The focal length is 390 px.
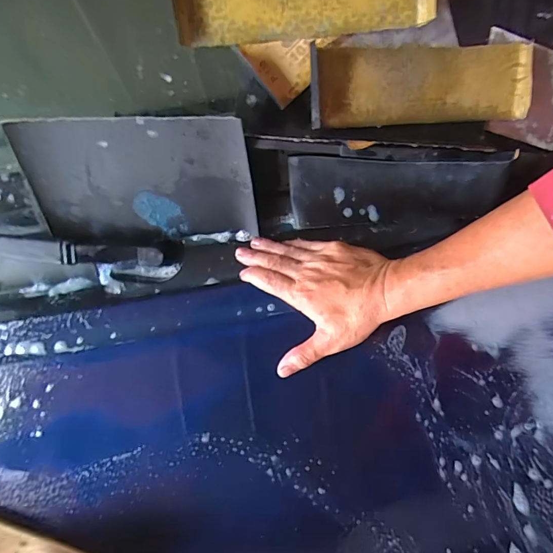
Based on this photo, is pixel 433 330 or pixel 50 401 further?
pixel 50 401

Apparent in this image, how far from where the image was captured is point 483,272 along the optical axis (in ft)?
1.02

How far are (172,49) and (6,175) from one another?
23.8cm

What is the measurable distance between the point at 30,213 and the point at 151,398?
10.47 inches

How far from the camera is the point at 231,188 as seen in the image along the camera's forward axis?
0.45 metres

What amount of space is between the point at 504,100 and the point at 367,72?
16.6 centimetres

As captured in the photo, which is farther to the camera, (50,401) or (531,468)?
(50,401)

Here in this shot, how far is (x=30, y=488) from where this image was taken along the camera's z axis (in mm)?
447

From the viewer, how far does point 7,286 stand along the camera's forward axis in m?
0.54

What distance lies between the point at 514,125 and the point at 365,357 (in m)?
0.33

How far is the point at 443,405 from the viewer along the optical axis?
1.284 feet

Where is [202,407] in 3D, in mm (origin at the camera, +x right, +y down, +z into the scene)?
(-75, 140, 427)

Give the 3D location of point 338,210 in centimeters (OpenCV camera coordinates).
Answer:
(7.5, -7.7, 45.1)

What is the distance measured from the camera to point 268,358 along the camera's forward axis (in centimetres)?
42.3

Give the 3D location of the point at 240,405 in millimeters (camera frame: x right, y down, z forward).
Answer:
(-35, 138, 420)

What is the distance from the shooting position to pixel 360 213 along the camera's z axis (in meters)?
0.45

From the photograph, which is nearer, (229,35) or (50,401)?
(229,35)

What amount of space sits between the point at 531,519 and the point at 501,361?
0.543 ft

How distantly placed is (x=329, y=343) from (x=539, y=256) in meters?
0.21

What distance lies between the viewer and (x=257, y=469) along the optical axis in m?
0.41

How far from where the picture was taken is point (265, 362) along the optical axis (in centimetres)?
42.3
